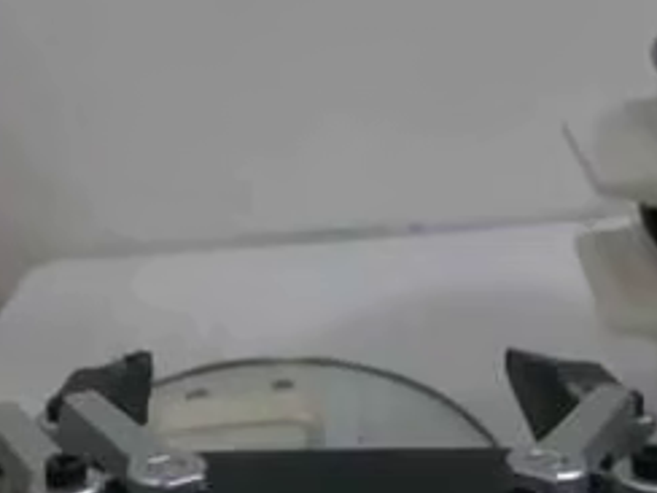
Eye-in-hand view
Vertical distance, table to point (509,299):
0.0 in
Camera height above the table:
12.7 in
